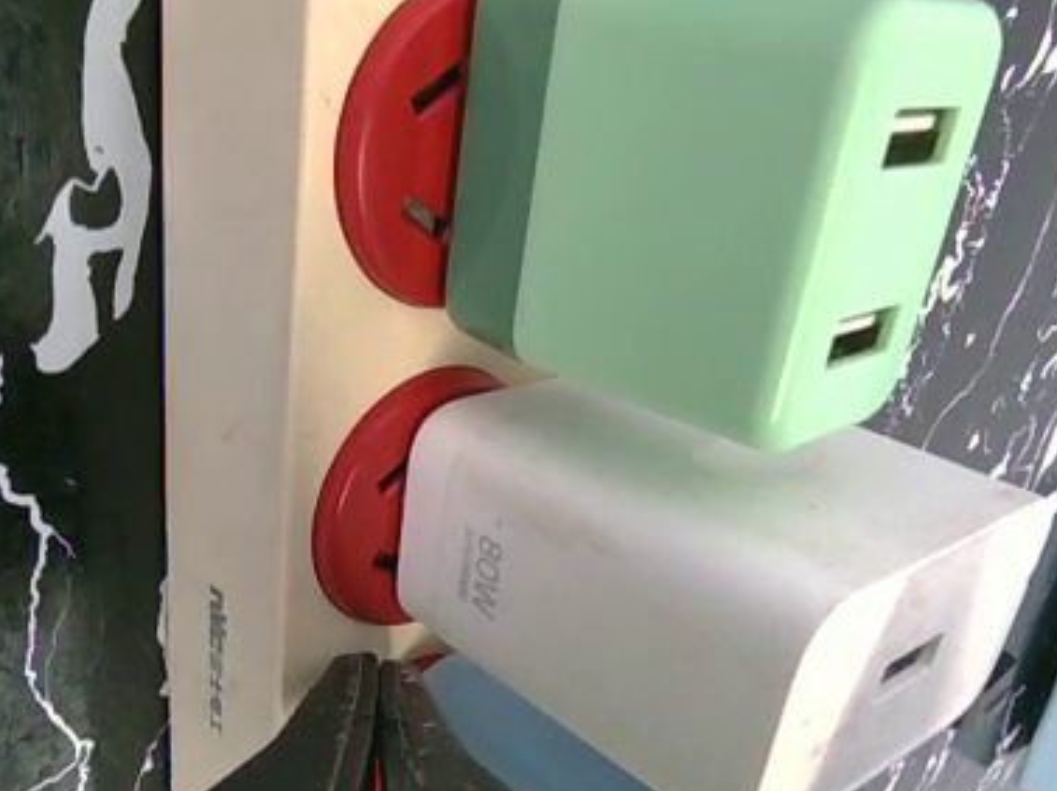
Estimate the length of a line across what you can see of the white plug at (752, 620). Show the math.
Physical size ≈ 7.3 cm
Edge pixels: (407, 487), (967, 703)
Size in the image = √((967 − 407)² + (703 − 487)²) = 600 px
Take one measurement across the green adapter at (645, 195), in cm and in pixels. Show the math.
Physical size ≈ 4.9 cm
Edge pixels: (459, 172), (943, 233)
Size in the image = √((943 − 459)² + (233 − 172)²) = 488 px
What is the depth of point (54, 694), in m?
0.16
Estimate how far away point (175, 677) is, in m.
0.17
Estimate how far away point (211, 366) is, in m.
0.14
